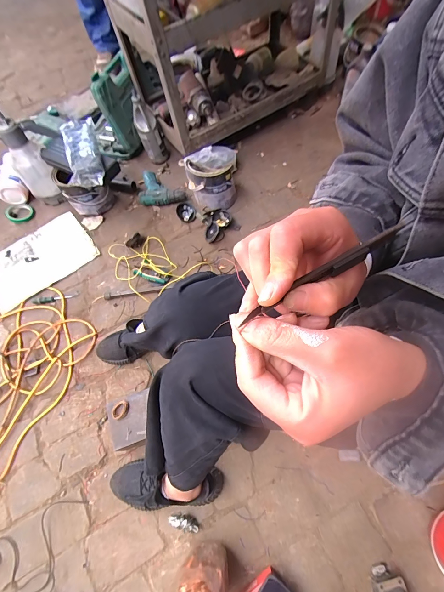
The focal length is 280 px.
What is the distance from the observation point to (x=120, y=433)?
0.684 m

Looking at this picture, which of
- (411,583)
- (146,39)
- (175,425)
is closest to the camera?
(175,425)

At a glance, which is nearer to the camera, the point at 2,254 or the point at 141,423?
the point at 141,423

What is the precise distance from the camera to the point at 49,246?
1.049m

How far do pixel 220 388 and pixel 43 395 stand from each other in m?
0.703

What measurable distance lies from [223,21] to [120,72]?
1.272 feet

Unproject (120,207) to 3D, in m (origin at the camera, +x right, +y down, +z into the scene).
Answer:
(-0.367, -0.312, 1.104)

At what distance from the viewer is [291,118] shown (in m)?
1.308

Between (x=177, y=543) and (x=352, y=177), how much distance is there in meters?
0.795

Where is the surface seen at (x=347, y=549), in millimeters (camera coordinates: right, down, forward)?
(277, 563, 549)

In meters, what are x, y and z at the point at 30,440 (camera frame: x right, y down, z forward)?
(-0.507, 0.392, 0.757)

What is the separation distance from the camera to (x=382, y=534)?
1.816 feet

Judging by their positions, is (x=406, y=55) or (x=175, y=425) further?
(x=175, y=425)

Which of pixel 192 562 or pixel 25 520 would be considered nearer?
pixel 192 562

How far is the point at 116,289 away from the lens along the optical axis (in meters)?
0.941

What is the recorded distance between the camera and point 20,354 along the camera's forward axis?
0.865 m

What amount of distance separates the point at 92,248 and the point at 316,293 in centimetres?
100.0

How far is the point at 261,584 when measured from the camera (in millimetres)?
514

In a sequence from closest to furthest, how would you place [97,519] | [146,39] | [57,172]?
[97,519] < [146,39] < [57,172]

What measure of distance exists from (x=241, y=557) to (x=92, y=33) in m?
1.874

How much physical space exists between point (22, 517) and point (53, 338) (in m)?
0.454

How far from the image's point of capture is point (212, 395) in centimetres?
34.0

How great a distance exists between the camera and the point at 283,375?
0.190 meters
